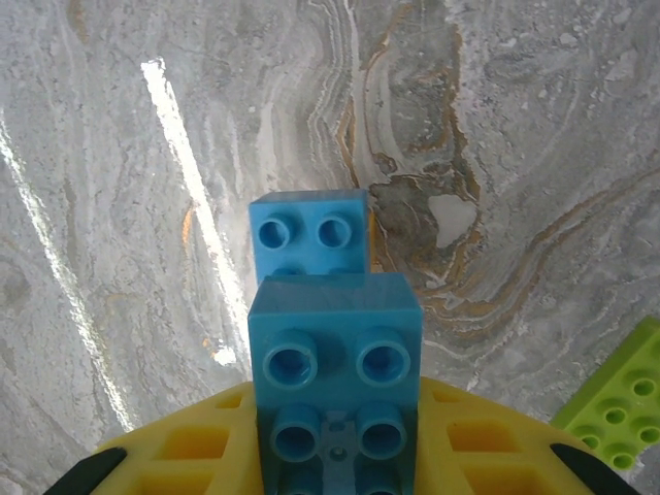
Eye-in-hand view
Quick check: how far is pixel column 263, row 282 from pixel column 253, row 417 (m)?
0.028m.
the depth at pixel column 388, row 288 (m)?
0.083m.
Find the depth of pixel column 263, row 282. (Unit: m)
0.088m.
Order pixel column 588, row 434 and pixel column 253, row 417 by distance to the camera: which is closest?
Pixel column 253, row 417.
Tell me the distance from the viewpoint to pixel column 169, row 57. (Unit: m)
0.157m.
am i right that pixel column 354, row 248 is further from camera than pixel column 436, row 401
Answer yes or no.
Yes.
